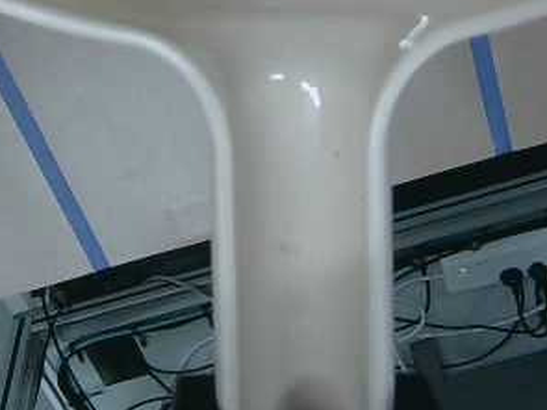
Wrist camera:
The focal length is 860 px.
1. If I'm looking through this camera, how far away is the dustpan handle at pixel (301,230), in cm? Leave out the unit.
14.6
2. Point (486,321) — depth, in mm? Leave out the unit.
1445
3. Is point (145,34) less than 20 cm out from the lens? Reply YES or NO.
YES
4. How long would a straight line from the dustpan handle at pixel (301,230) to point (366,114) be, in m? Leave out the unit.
0.023
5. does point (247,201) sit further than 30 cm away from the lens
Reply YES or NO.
NO
